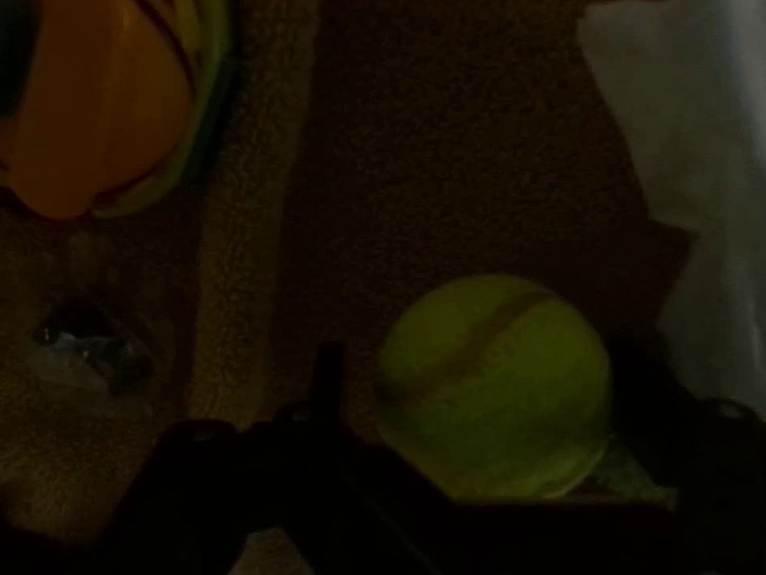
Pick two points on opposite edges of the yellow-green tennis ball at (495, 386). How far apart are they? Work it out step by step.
True size ≈ 5.6 cm
Opposite edges: (377, 386), (610, 386)
Size in pixels = 610 - 377 = 233 px
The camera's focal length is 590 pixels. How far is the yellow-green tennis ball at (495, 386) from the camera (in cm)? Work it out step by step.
Distance from the camera = focal length * true size / size in pixels = 590 * 5.6 / 233 = 14.2 cm
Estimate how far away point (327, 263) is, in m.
0.176
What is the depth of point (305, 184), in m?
0.167
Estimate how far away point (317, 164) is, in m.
0.165
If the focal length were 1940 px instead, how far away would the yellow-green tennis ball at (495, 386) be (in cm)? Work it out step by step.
Distance from the camera = focal length * true size / size in pixels = 1940 * 5.6 / 233 = 46.6 cm
